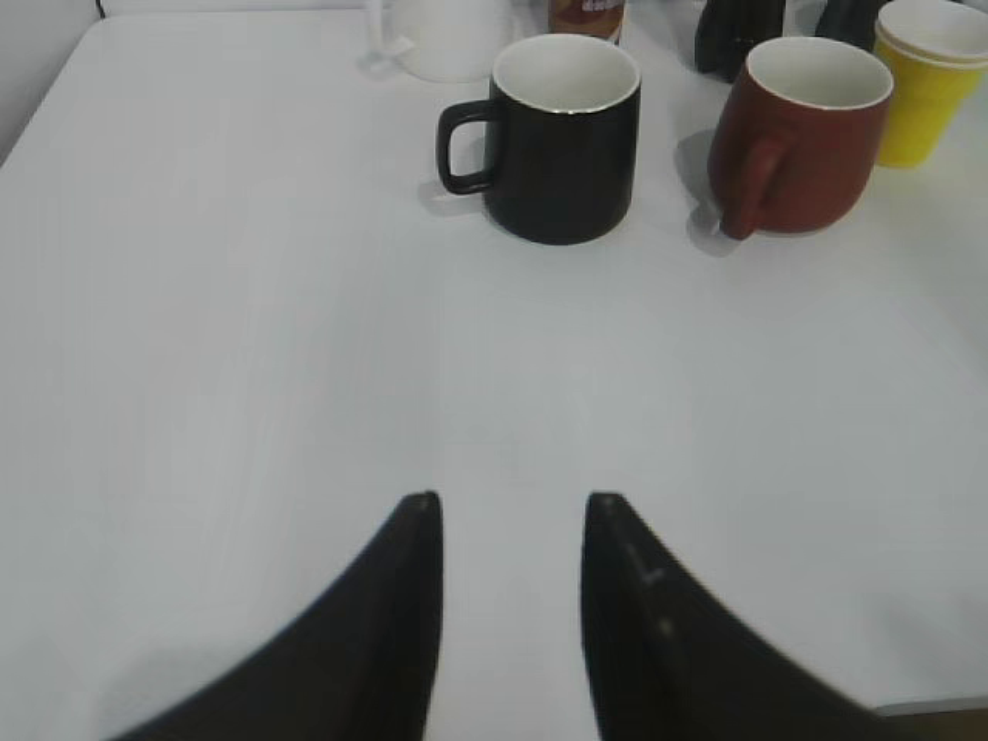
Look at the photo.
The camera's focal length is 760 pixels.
[request] Width of the black cup greater than 27 cm? Answer yes or no.
[reply] no
